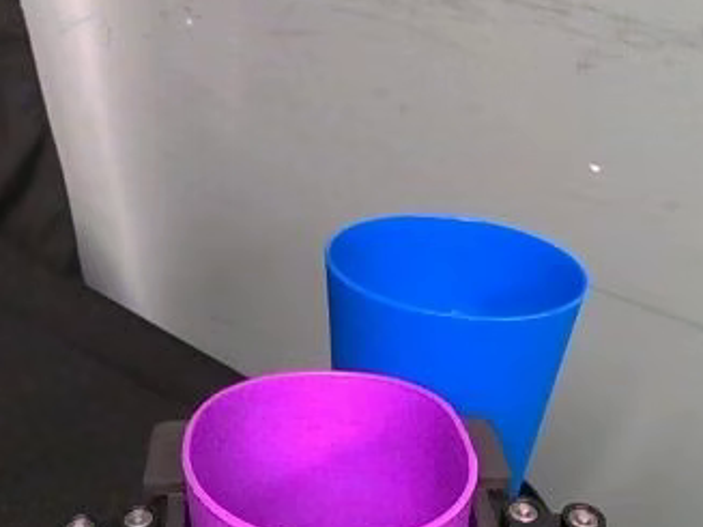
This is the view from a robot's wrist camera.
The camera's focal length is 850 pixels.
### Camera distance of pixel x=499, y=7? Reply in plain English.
Close to 22.5 in.

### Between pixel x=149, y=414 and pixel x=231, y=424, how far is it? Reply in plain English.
It's about 11.0 in.

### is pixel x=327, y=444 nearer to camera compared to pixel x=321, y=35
yes

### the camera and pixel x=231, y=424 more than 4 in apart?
yes

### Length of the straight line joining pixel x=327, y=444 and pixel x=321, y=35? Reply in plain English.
Best guess: 22.0 in.

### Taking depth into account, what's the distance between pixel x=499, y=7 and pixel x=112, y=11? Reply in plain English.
Close to 18.0 in.

